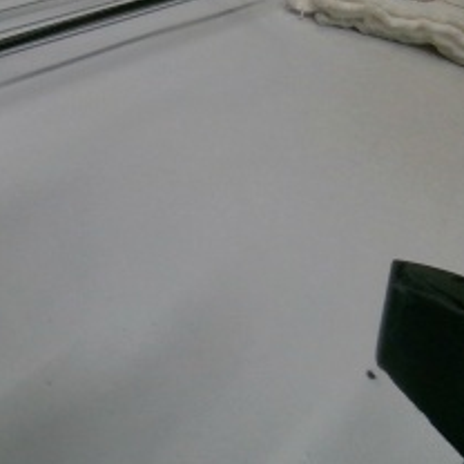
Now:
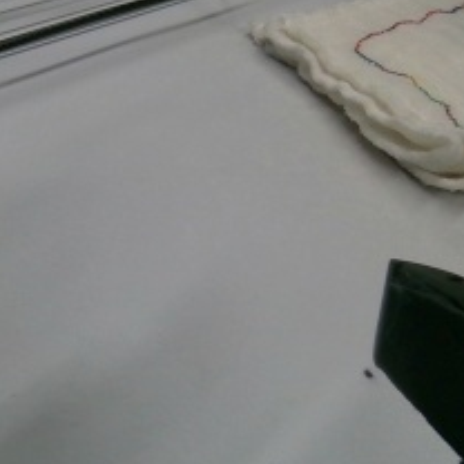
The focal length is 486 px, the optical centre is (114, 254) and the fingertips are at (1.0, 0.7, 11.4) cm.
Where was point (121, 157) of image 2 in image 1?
[145, 148]
